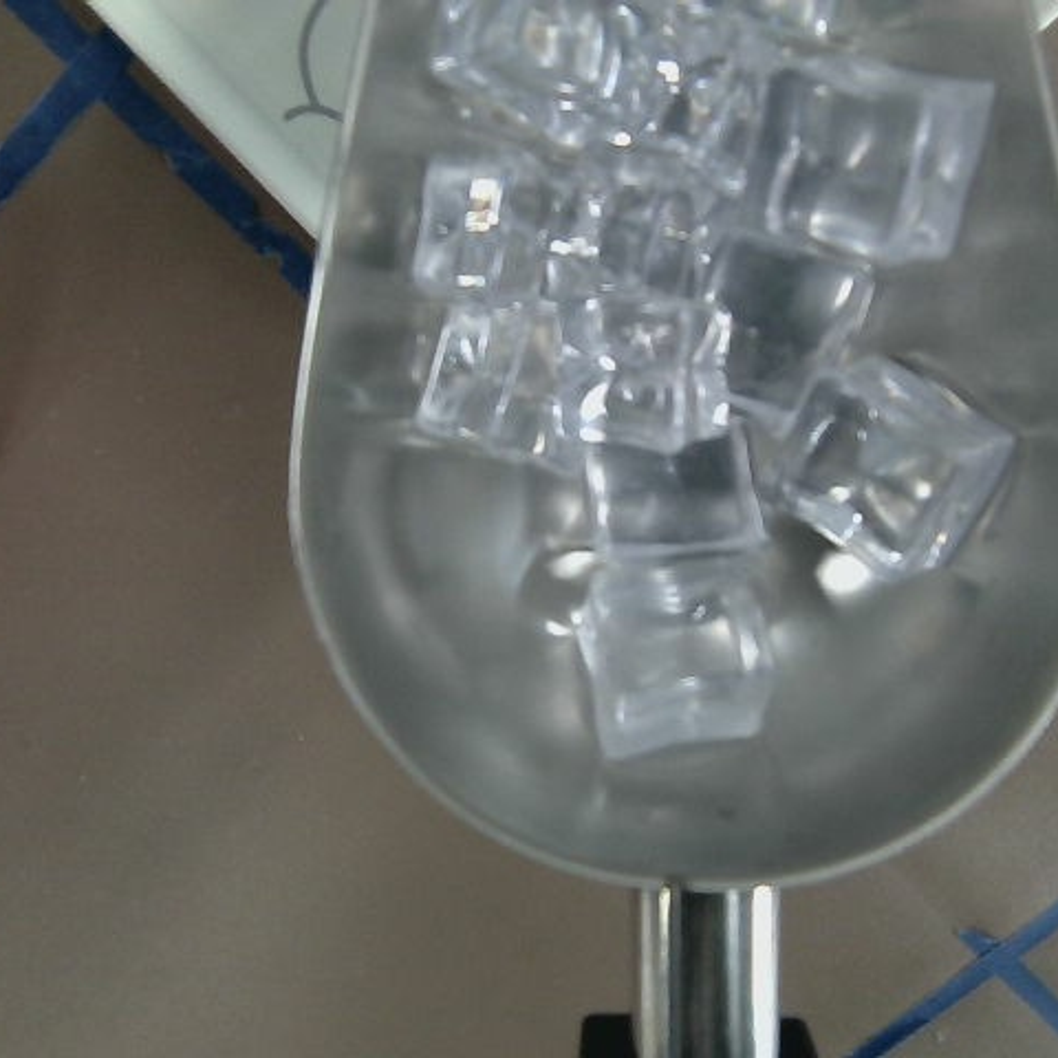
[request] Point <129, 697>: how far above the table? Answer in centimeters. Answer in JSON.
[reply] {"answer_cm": 0.0}
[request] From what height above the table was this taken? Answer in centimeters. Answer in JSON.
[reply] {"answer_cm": 28.4}
